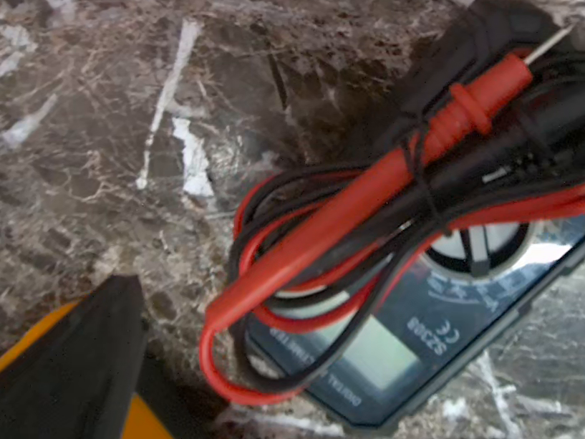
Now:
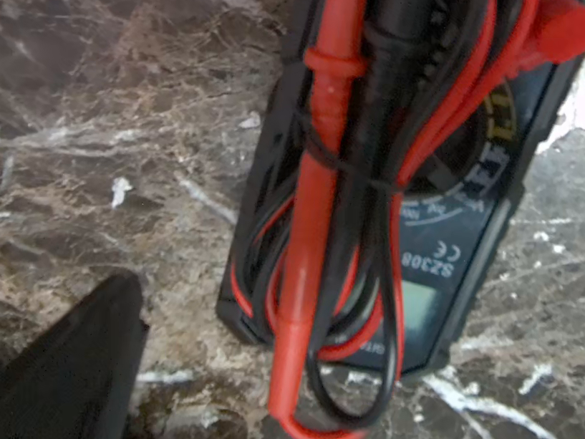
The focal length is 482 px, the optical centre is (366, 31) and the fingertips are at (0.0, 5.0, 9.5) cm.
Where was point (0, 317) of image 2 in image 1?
[190, 328]
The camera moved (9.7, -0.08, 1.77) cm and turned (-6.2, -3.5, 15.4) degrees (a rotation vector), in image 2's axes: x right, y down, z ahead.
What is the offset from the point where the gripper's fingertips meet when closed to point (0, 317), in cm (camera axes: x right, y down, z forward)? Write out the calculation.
In image 1: (190, 328)
Lens distortion: small
Corrected for the turn = (190, 328) rotated by (6.2, 3.5, -15.4) degrees = (303, 286)
Parallax in x = 303 − 0 = 303 px
Pixels from centre = 303 − 366 = -63 px
Depth = (focal length × move right − pixels from centre × move ahead) ÷ parallax = (482 × 9.7 − (-63) × 1.77) ÷ 303 = (4675.4 − (-111.51)) ÷ 303 = 4786.91 ÷ 303 = 15.8 cm
Right of the camera ≈ -12.0 cm
Down from the camera ≈ 8.8 cm
Offset = (right, down, depth) − fingertips = (-12.0, 8.8, 15.8) − (0.0, 5.0, 9.5) = (-12.0, 3.8, 6.3) cm
Between the fingers? no
